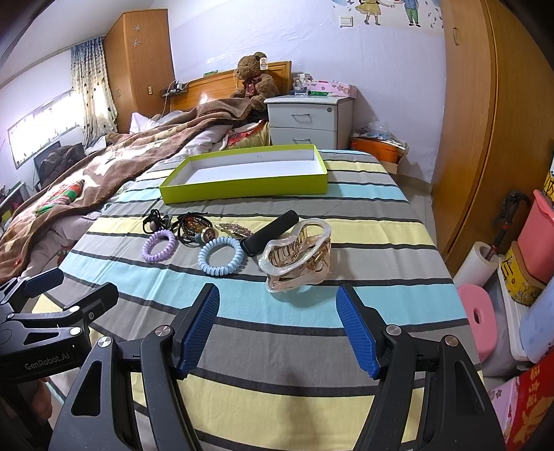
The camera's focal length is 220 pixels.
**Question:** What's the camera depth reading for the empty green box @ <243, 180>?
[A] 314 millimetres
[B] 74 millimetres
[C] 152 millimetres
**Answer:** [A] 314 millimetres

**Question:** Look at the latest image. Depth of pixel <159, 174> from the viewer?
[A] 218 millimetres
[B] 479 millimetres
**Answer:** [B] 479 millimetres

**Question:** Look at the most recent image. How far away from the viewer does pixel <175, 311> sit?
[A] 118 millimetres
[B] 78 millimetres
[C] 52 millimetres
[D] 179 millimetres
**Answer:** [D] 179 millimetres

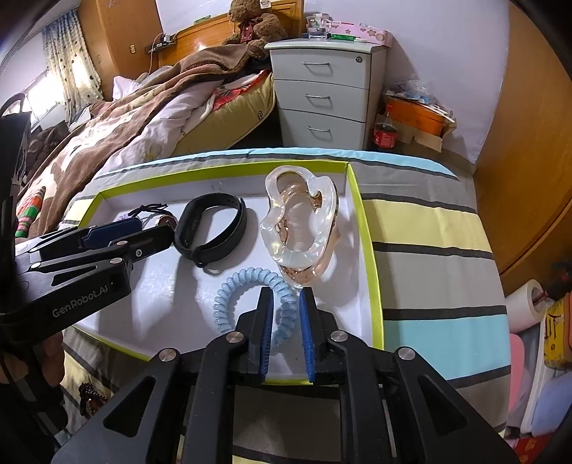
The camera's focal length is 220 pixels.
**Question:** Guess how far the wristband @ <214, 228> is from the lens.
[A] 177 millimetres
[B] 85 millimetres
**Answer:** [A] 177 millimetres

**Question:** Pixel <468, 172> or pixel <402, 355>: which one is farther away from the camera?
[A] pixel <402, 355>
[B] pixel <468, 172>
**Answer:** [B] pixel <468, 172>

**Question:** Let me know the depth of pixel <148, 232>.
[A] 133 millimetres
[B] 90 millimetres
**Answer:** [A] 133 millimetres

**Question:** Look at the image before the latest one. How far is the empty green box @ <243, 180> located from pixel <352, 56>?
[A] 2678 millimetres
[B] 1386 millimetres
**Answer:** [B] 1386 millimetres

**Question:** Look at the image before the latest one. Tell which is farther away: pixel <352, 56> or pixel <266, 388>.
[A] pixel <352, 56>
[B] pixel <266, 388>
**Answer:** [A] pixel <352, 56>

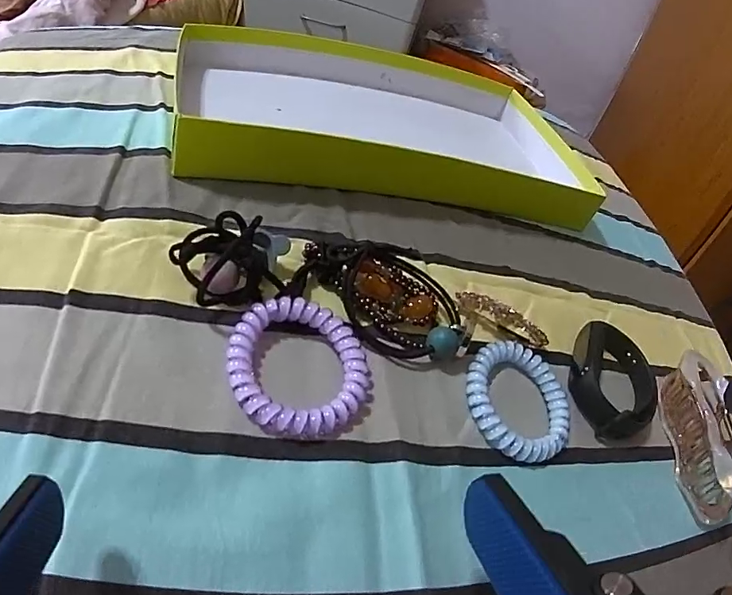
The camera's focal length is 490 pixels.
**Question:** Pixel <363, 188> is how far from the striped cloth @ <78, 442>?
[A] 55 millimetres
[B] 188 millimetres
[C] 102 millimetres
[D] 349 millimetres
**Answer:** [B] 188 millimetres

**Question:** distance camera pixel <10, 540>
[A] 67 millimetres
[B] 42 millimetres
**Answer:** [A] 67 millimetres

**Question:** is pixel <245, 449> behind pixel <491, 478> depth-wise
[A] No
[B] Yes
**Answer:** [B] Yes

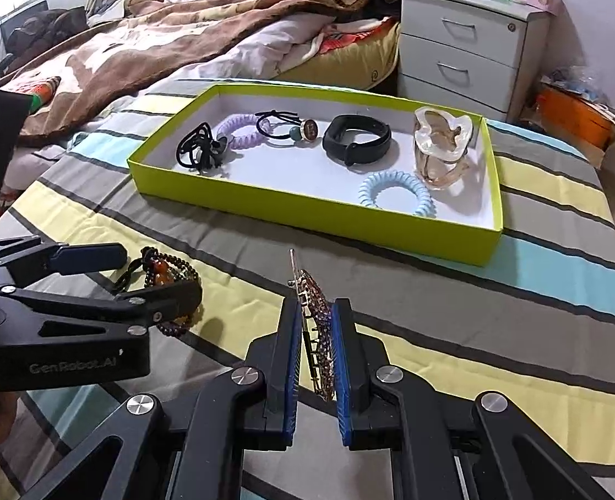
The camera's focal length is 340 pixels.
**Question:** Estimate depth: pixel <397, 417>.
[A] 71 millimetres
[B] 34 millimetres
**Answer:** [A] 71 millimetres

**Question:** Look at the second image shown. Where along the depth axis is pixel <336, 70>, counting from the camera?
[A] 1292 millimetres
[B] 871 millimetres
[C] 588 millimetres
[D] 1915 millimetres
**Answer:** [C] 588 millimetres

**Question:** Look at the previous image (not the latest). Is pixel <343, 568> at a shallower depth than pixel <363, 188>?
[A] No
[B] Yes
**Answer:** [B] Yes

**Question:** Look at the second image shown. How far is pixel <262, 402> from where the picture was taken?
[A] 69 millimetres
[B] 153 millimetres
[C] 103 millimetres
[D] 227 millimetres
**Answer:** [C] 103 millimetres

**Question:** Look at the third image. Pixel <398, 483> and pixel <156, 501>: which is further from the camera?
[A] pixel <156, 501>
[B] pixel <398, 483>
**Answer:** [B] pixel <398, 483>

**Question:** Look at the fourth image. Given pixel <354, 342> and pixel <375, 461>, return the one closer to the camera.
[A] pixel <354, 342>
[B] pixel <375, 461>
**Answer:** [A] pixel <354, 342>

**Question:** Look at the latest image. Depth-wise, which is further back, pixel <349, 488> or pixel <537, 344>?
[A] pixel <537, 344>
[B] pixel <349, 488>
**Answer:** [A] pixel <537, 344>

